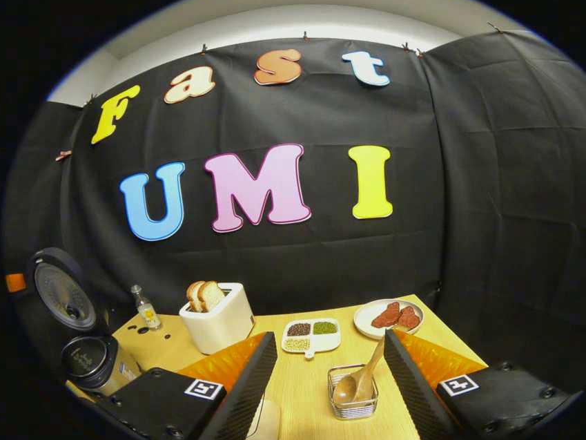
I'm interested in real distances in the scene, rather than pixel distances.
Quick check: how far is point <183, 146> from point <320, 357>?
0.889m

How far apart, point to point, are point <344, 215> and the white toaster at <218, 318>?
0.580m

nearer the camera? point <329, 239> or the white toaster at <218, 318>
the white toaster at <218, 318>

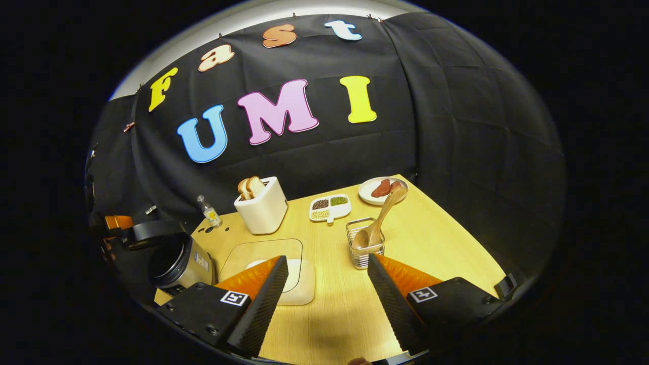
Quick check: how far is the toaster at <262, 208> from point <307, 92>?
0.639m

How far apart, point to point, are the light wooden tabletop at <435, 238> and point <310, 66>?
0.988m

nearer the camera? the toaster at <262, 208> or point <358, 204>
the toaster at <262, 208>

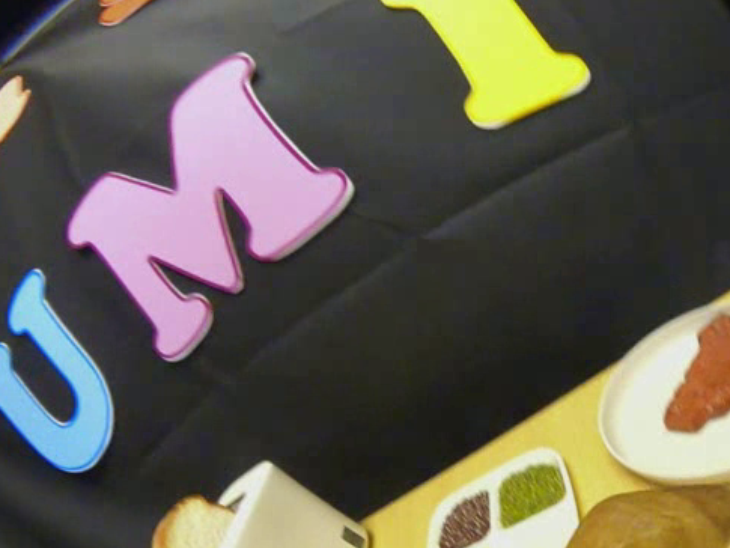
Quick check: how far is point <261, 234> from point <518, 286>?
0.334m

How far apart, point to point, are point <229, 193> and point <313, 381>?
0.292m

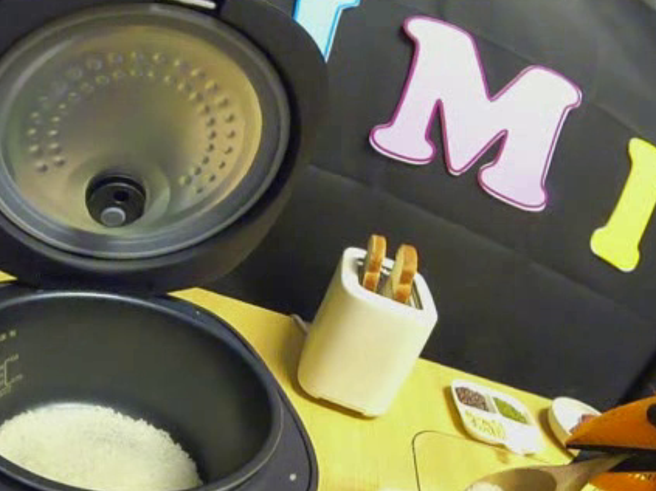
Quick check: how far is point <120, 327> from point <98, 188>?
0.123m

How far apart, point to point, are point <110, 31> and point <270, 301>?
0.652m

